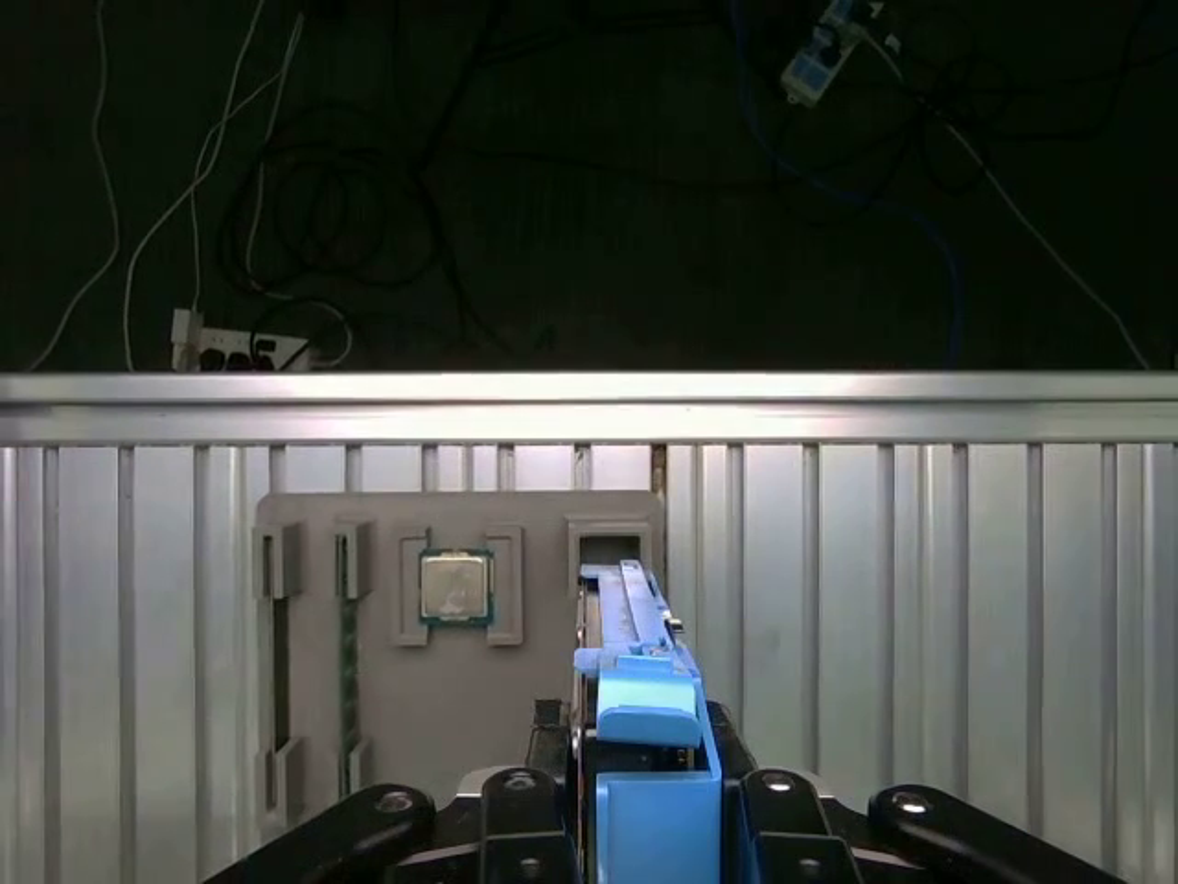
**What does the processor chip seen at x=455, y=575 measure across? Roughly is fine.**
Approximately 3cm.

